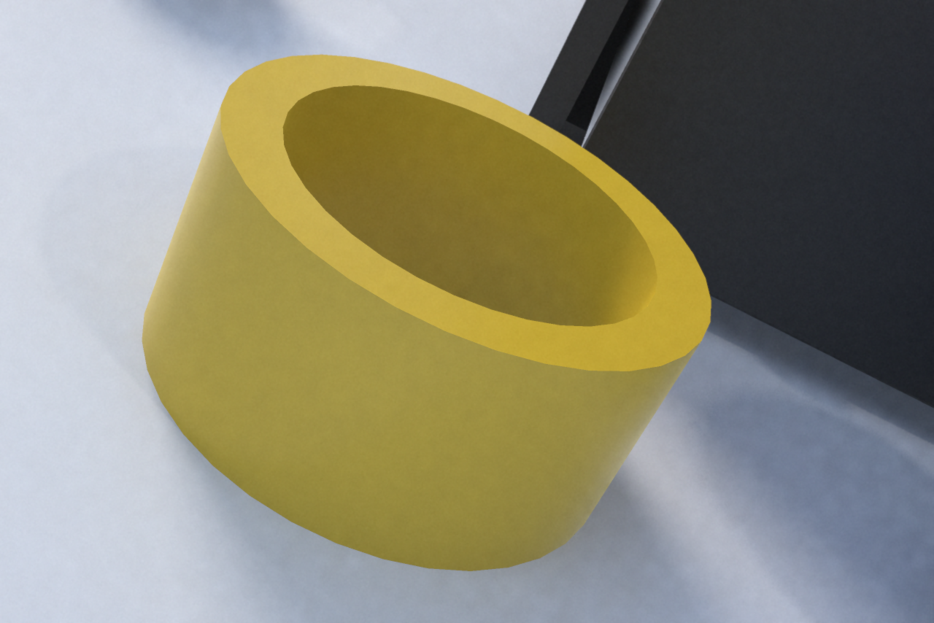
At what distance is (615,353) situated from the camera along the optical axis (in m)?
0.226

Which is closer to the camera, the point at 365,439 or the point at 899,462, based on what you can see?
the point at 365,439

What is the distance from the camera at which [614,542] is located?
267 mm

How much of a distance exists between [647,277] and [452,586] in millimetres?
71

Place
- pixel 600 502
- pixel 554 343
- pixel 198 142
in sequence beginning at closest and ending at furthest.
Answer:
pixel 554 343, pixel 600 502, pixel 198 142

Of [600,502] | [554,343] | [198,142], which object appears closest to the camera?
[554,343]

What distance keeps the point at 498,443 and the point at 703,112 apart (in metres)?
0.135

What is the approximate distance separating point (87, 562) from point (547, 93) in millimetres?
237

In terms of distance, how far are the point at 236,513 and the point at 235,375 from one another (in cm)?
2.4

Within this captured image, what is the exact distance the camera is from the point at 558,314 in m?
0.290

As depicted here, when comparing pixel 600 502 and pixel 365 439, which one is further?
pixel 600 502

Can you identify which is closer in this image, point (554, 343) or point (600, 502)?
point (554, 343)

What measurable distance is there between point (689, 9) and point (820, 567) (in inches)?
5.13

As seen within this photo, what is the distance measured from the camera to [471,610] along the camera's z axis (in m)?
0.234

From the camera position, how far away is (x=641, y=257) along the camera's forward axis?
26.8 centimetres

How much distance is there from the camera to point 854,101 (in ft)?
1.040

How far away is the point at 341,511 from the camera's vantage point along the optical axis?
23.0cm

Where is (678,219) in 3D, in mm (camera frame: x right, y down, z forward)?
(53, -23, 339)

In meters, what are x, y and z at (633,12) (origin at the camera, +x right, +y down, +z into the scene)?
(0.063, -0.113, 0.511)

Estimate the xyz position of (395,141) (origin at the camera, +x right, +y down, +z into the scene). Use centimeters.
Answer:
(-1.5, -3.6, 28.5)

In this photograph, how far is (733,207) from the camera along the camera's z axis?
0.335 metres

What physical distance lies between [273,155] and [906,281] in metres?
0.177

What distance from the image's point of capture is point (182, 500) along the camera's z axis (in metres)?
0.226
